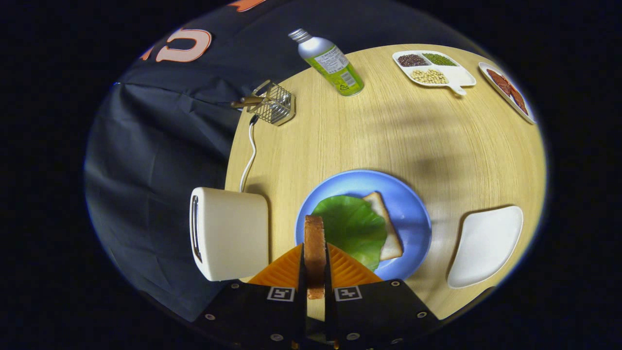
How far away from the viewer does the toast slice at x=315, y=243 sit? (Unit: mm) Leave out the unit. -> 112
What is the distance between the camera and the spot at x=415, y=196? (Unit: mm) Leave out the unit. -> 161
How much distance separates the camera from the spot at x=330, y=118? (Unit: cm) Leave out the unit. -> 30.6
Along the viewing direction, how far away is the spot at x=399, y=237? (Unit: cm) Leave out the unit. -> 18.2
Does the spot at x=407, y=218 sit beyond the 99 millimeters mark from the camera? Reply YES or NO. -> YES.
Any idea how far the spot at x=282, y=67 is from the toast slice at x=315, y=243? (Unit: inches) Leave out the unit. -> 26.9
